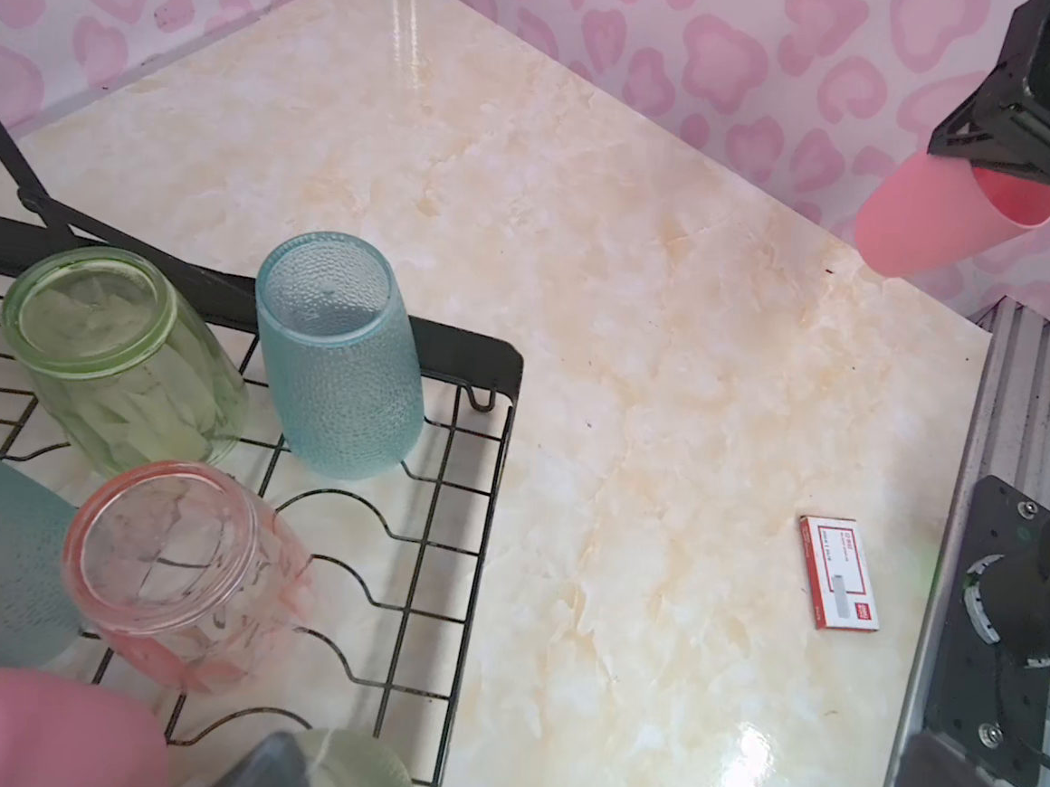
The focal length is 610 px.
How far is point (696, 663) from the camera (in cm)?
36.5
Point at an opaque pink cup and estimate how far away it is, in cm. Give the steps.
Position in the image: (931, 216)
Edges: (931, 155), (974, 256)
Size in pixels = sqrt((974 - 931)^2 + (256 - 155)^2) = 110 px
Physical size ≈ 6.4 cm
Distance from the camera = focal length * physical size / size in pixels = 610 * 6.4 / 110 = 35.5 cm
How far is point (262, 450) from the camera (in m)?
0.350
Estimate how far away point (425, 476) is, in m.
0.360
